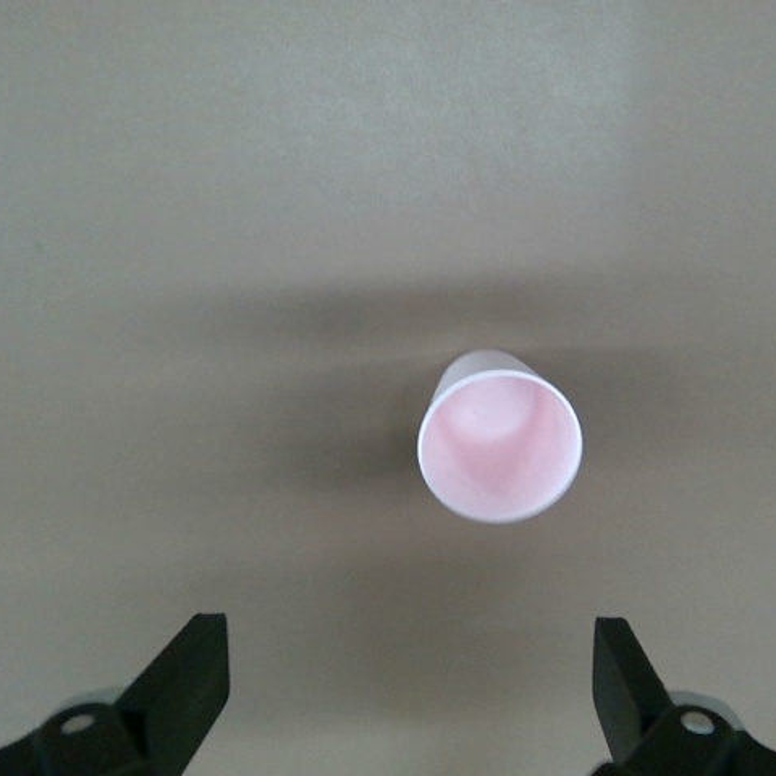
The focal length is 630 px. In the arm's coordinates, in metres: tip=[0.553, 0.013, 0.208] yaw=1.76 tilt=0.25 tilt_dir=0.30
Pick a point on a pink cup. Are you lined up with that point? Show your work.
Pink cup: at (500, 432)
Where the gripper would land: (421, 422)
Offset right in the picture ≈ 0.045 m
Offset up in the picture ≈ -0.032 m
Picture right, in the arm's axes = (cos(yaw), sin(yaw)) = (cos(1.76), sin(1.76)) = (-0.188, 0.982)
Picture up, in the arm's axes = (-sin(yaw), cos(yaw)) = (-0.982, -0.188)
Move = offset right × picture right + offset up × picture up = 0.045 × (-0.188, 0.982) + (-0.032) × (-0.982, -0.188) = (0.023, 0.050) m
Target = tip + move = (0.553, 0.013) + (0.023, 0.050) = (0.576, 0.063) m
Distance to move = √(0.023² + 0.050²) = 0.055 m
Lined up (within 0.02 m)? 0.055 ≥ 0.02, so no
